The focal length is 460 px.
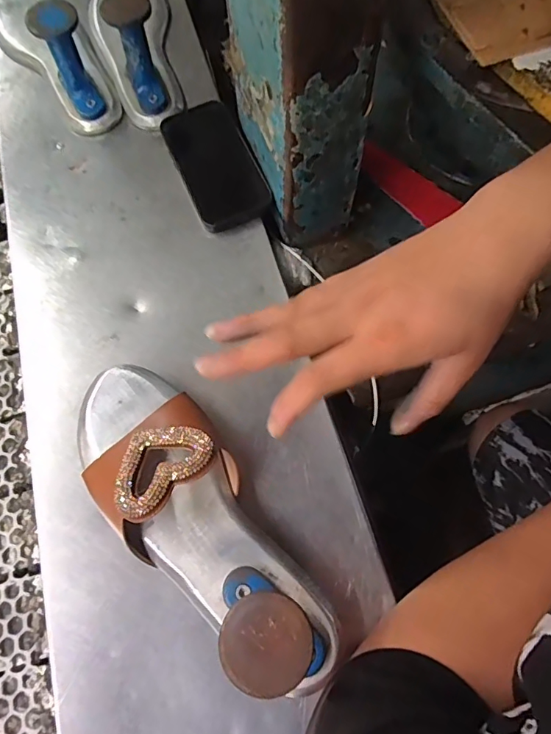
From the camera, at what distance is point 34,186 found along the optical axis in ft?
1.545

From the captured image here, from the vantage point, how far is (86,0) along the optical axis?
0.577 metres

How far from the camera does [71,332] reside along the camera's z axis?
408mm

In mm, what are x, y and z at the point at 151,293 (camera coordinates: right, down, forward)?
(-112, -66, 419)

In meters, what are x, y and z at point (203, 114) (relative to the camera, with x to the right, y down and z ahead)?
(-0.079, -0.277, 0.521)

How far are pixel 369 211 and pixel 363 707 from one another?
429 millimetres

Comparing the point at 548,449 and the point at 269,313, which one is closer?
the point at 269,313

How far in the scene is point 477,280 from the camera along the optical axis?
0.235m

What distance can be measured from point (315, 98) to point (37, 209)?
0.294 m

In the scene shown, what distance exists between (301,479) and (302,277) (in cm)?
20.1

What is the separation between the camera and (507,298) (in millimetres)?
236

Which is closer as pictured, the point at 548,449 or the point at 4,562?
the point at 4,562

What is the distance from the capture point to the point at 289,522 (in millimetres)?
345

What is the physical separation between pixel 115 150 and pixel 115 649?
0.458 m

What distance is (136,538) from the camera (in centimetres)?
31.7

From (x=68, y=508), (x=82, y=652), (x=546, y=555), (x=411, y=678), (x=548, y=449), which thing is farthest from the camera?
(x=548, y=449)

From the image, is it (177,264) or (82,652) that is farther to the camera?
(177,264)

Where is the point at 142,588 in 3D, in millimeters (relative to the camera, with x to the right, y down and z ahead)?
(-95, 159, 326)

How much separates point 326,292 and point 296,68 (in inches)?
5.88

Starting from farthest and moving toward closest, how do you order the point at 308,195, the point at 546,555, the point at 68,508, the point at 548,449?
the point at 548,449 → the point at 308,195 → the point at 68,508 → the point at 546,555

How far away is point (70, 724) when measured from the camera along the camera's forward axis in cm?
29.1

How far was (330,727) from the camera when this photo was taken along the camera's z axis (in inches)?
8.13

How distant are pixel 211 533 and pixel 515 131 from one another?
345 mm
